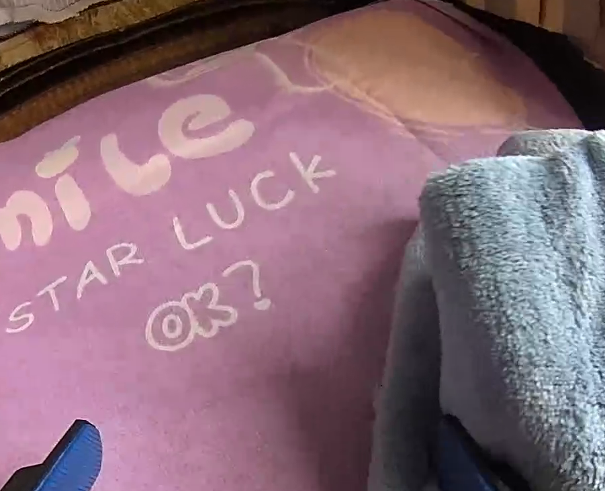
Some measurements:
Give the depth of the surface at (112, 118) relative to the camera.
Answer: ~9.6 inches.
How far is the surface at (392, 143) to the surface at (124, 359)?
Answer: ~6.7 inches.
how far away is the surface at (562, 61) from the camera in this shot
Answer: ~11.7 inches.
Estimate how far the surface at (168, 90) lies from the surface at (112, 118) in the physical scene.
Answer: ~1.6 inches.
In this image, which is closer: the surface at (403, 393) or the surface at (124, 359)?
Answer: The surface at (403, 393).
